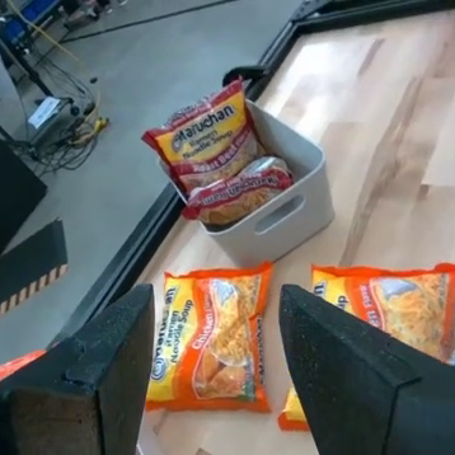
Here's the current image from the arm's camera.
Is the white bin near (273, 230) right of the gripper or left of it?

right

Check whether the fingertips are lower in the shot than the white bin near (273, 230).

yep

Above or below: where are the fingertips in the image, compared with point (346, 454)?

above

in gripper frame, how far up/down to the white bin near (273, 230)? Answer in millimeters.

down: 83 mm

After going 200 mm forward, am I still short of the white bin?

yep

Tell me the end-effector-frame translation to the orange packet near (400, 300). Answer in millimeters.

right: 157 mm / down: 101 mm / forward: 178 mm

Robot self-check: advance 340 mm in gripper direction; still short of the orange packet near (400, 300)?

nope

